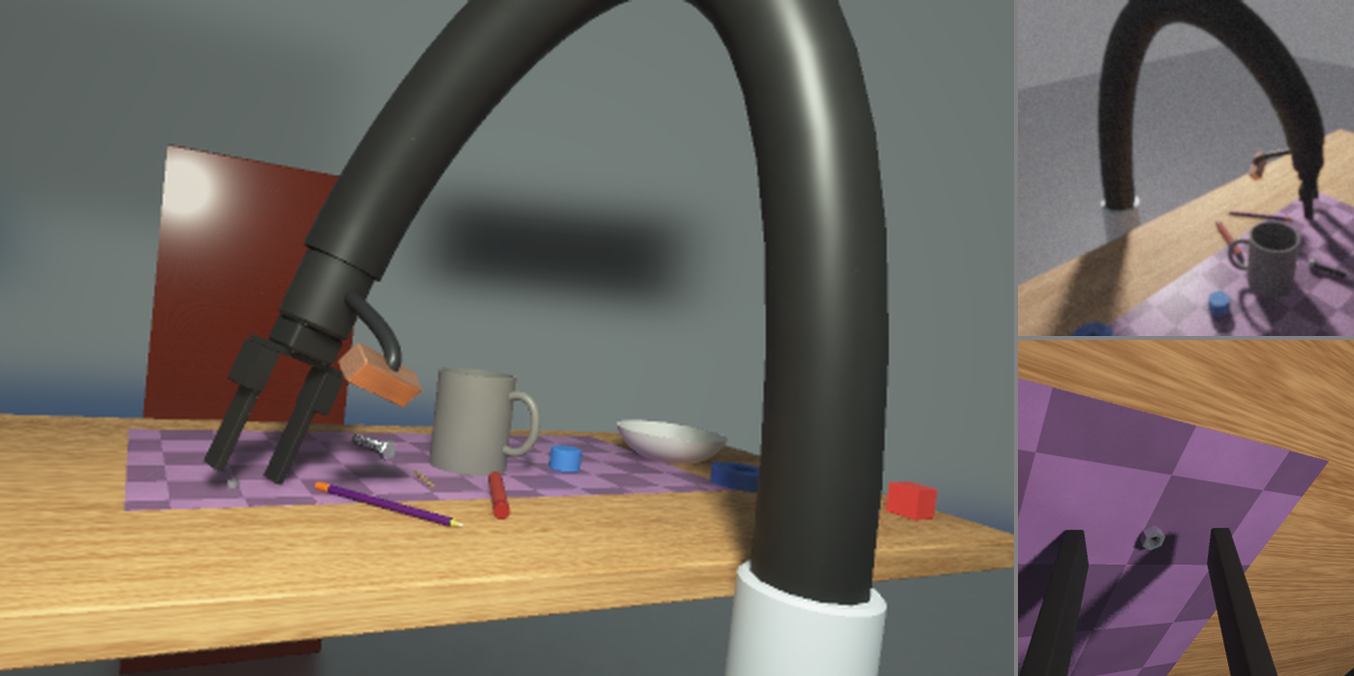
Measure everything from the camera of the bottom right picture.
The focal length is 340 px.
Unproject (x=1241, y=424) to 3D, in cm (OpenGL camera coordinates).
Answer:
(2.2, 3.4, -13.8)

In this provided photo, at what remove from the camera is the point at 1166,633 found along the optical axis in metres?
0.232

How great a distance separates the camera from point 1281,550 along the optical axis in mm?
221

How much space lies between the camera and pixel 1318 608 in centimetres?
31.7

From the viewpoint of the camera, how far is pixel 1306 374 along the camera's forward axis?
13.4cm

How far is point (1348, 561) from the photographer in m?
0.274

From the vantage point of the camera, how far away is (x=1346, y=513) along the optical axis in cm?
22.3

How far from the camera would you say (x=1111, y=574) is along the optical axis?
0.167 m

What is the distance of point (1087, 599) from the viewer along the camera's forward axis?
173mm

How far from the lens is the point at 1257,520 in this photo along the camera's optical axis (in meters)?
0.188

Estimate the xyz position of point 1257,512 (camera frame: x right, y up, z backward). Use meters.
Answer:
(0.038, -0.002, -0.183)
